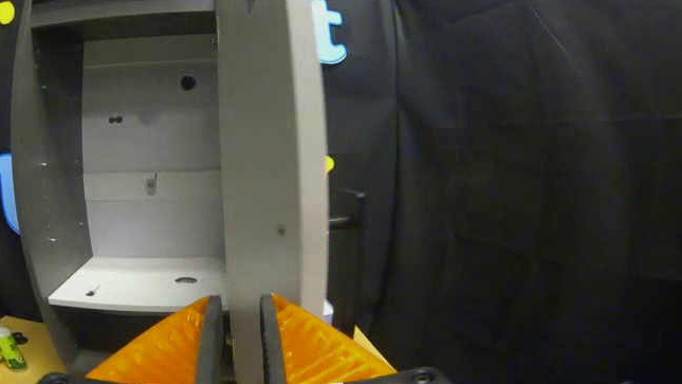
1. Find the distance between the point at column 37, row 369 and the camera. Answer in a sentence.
The camera sees the point at column 37, row 369 at a depth of 0.476 m.
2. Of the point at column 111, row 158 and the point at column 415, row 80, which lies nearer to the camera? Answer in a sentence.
When the point at column 111, row 158 and the point at column 415, row 80 are compared by distance to the camera, the closer is the point at column 111, row 158.
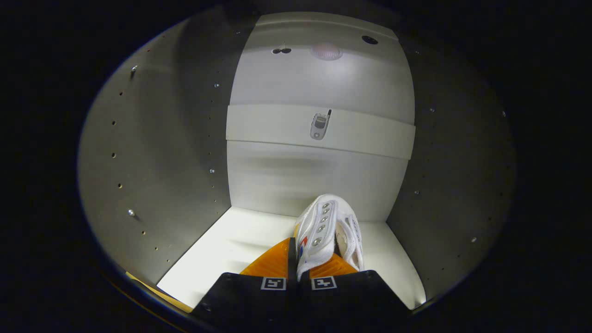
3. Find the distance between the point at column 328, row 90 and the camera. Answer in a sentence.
The camera sees the point at column 328, row 90 at a depth of 0.210 m.
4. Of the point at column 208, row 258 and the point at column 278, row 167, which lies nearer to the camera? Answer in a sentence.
When the point at column 208, row 258 and the point at column 278, row 167 are compared by distance to the camera, the closer is the point at column 208, row 258.
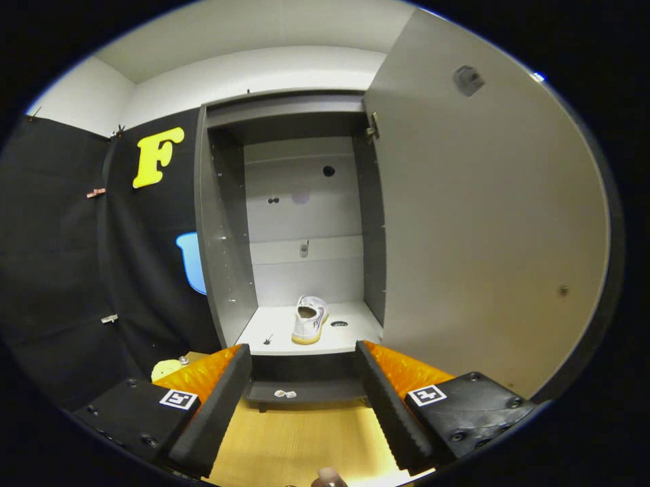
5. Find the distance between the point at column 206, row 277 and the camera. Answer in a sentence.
The camera sees the point at column 206, row 277 at a depth of 0.377 m.
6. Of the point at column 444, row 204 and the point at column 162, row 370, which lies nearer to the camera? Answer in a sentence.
When the point at column 444, row 204 and the point at column 162, row 370 are compared by distance to the camera, the closer is the point at column 444, row 204.
